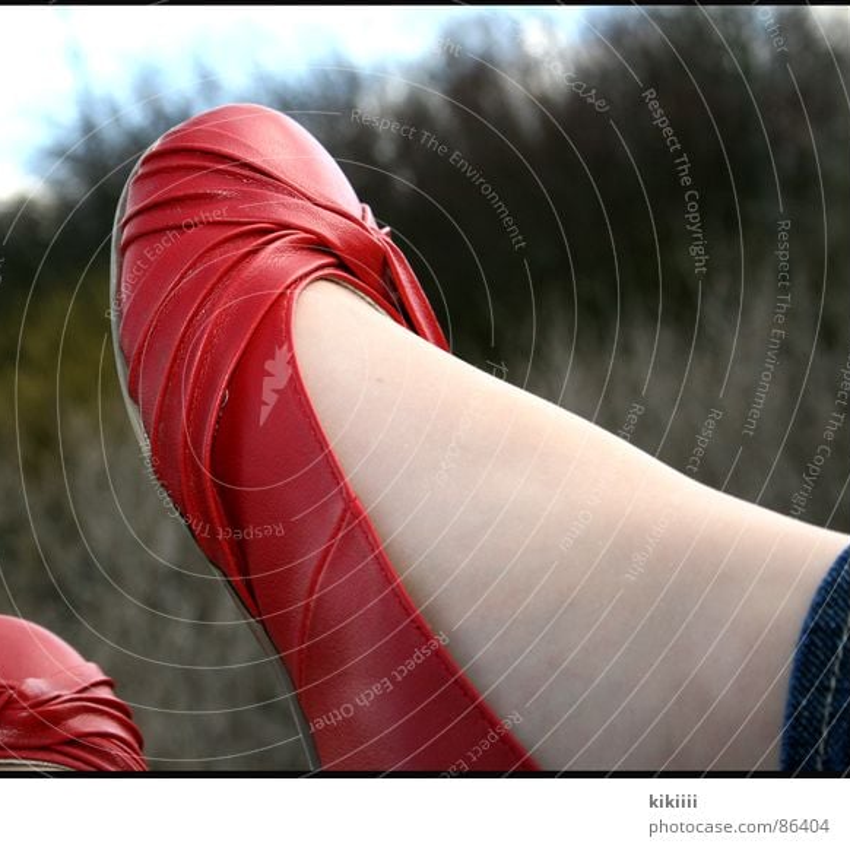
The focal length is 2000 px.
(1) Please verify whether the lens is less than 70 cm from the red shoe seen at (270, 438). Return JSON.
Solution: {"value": true}
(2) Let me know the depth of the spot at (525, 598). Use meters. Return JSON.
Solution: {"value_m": 0.497}
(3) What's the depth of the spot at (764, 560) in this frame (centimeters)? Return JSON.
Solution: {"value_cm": 47.9}
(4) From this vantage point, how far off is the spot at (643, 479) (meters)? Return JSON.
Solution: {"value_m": 0.503}
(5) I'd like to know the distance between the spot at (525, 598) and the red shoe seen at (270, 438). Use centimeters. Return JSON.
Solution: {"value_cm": 8.0}
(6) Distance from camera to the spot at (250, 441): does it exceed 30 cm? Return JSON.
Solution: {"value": true}
